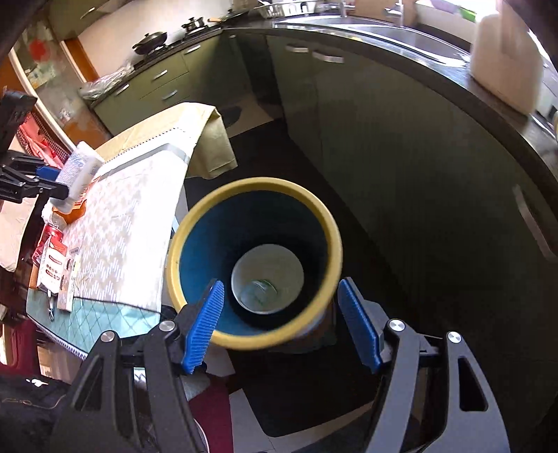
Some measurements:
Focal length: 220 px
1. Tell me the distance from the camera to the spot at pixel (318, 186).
105.9cm
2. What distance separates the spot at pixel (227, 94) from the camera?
162.9cm
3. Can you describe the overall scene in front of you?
You are in a kitchen with dark green cabinets, a dark countertop with a sink, and a stove further back. Your blue-tipped gripper is above a round container with a yellowish rim, and on the left a cloth-covered table holds several small items. Another dark robotic gripper reaches in from the left, holding a whitish object over the table.
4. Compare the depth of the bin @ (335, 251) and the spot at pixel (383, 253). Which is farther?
the spot at pixel (383, 253)
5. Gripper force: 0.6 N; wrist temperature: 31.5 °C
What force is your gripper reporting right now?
My gripper is reporting a force of 0.6 N.
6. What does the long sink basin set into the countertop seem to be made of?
Shiny metal, likely stainless steel
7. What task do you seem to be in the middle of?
Clearing table items into a bin
